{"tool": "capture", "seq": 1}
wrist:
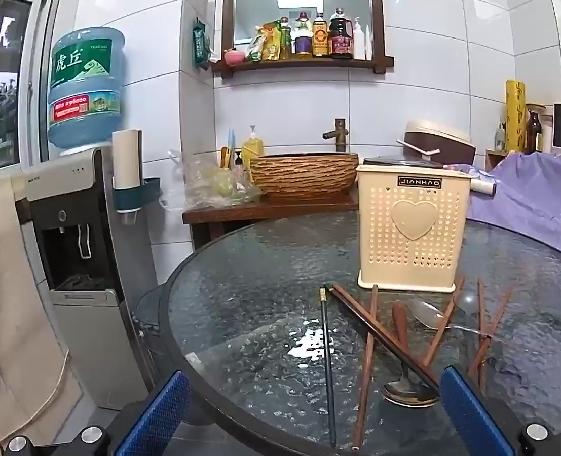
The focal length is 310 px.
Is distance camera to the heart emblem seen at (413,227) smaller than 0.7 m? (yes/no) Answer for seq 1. Yes
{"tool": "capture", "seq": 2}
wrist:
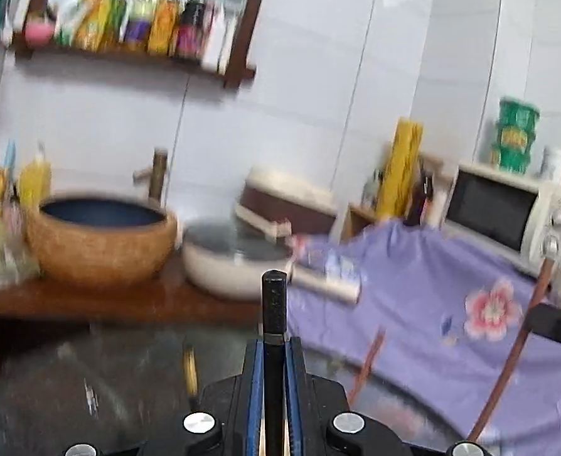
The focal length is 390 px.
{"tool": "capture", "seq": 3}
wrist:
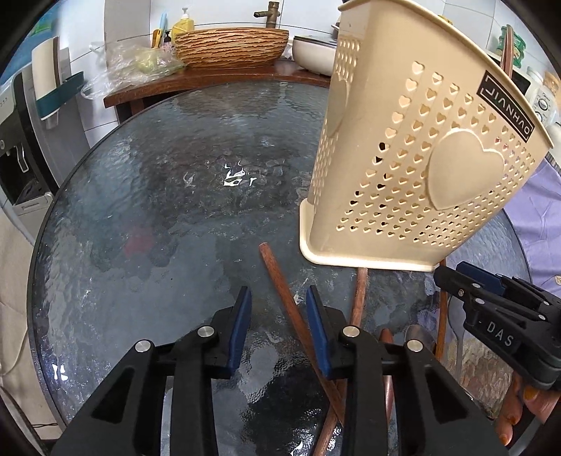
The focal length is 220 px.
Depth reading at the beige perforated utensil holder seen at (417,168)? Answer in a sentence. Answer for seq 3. It's roughly 0.075 m from the lens.
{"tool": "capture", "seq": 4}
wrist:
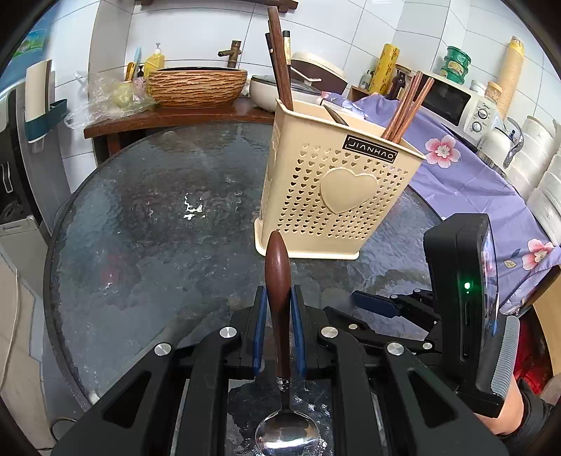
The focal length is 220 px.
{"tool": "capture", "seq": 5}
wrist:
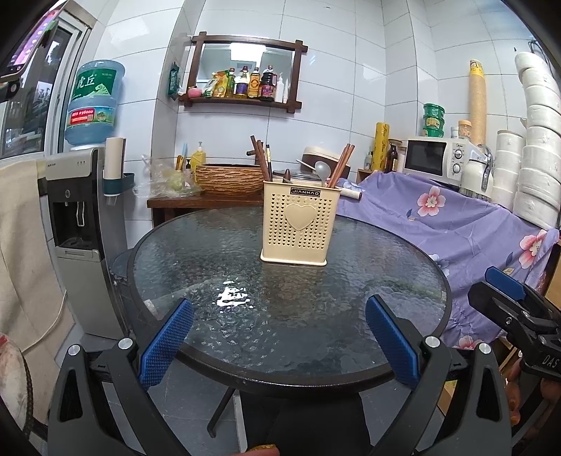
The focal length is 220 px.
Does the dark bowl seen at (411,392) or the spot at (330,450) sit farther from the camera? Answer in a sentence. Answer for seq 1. The more distant is the dark bowl seen at (411,392).
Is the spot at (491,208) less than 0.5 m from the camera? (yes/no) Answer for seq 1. No
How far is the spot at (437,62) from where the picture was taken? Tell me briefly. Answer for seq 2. Depth: 1.324 m.
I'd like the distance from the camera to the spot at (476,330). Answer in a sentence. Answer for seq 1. It's roughly 0.273 m from the lens.
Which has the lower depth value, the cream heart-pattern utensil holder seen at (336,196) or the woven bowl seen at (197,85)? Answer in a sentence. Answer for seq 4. The cream heart-pattern utensil holder is closest.
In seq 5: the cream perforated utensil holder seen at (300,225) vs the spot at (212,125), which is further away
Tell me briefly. The spot at (212,125), by depth.
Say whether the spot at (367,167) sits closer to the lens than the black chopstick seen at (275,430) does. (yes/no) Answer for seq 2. No
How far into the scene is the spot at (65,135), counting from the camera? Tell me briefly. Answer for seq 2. About 0.987 m.
